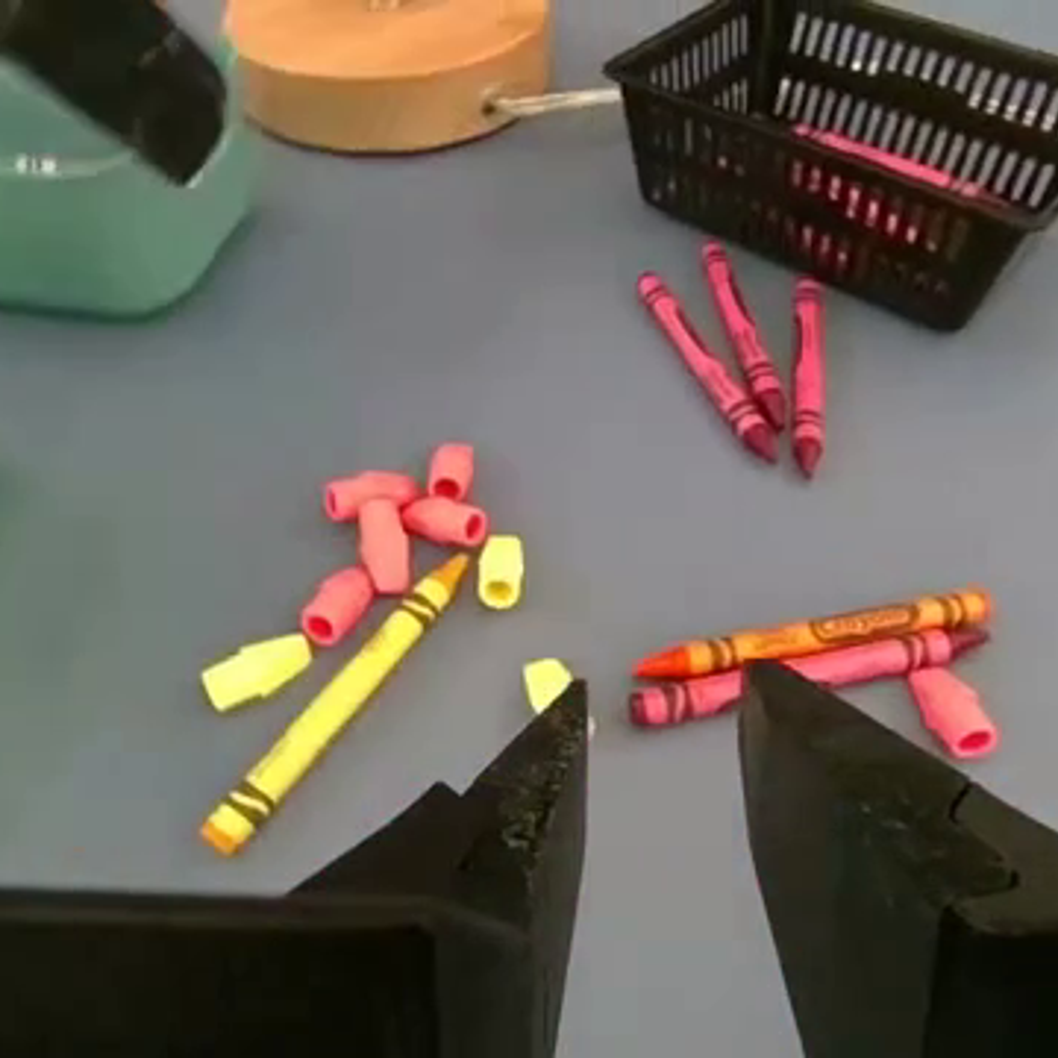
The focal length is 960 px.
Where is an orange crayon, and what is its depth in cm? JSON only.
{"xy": [938, 612], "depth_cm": 23.4}
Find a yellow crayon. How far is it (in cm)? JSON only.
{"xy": [245, 806], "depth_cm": 20.3}
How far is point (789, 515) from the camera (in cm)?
26.5
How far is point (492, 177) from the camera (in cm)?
37.4
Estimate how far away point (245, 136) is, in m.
0.339
